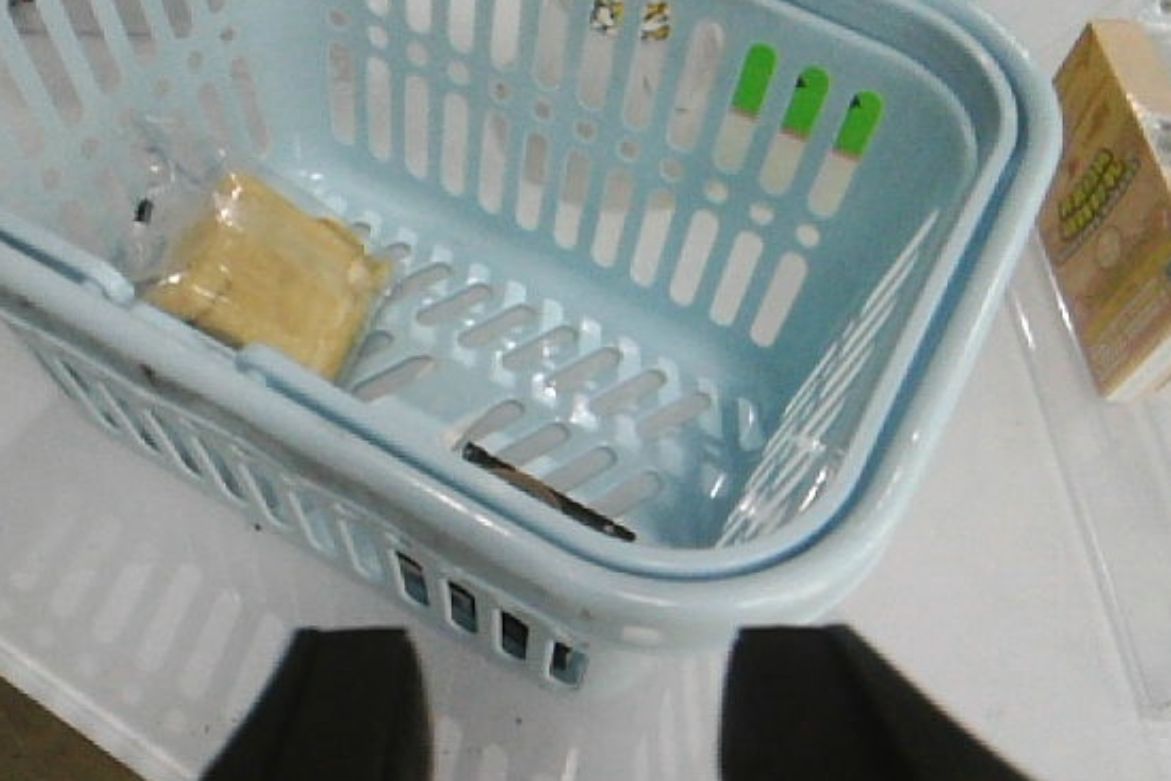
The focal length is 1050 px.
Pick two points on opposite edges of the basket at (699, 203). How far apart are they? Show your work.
Real size ≈ 23.3 cm
Opposite edges: (1, 312), (991, 312)
Size in pixels = 991 - 1 = 990 px
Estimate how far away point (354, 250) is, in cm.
42.4
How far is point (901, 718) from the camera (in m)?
0.091
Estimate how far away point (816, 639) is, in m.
0.110
